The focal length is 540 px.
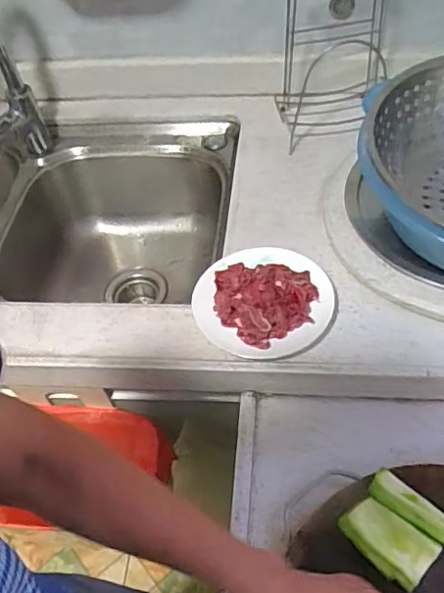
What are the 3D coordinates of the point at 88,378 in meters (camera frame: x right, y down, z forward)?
(-0.158, 0.098, 0.646)

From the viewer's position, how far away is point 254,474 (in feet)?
1.873

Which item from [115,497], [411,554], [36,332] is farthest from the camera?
[36,332]

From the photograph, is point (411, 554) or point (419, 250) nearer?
point (411, 554)

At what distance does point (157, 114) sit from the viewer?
0.967 m

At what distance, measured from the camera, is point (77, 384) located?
65.8 centimetres

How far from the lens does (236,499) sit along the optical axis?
0.547 metres

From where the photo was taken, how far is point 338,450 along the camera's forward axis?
571 millimetres

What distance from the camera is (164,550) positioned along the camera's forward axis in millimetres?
360

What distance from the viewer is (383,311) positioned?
0.632 m

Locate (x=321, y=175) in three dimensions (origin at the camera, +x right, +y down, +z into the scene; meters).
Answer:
(0.145, -0.173, 0.801)

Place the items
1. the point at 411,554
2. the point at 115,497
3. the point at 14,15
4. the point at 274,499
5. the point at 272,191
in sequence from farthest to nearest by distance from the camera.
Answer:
the point at 14,15, the point at 272,191, the point at 274,499, the point at 411,554, the point at 115,497

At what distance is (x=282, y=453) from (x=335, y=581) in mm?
200

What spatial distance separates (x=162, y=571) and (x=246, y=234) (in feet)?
2.694

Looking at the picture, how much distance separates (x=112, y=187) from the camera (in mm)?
1012

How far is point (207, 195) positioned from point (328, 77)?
0.894 ft

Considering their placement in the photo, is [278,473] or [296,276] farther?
[296,276]

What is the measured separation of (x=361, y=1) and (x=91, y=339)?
659 millimetres

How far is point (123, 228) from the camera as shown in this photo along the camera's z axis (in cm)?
104.9

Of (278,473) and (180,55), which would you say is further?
(180,55)

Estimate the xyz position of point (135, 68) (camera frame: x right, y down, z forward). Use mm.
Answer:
(-145, -384, 961)

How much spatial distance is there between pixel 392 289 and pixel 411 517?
271 millimetres

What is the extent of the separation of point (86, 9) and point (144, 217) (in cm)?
33.8
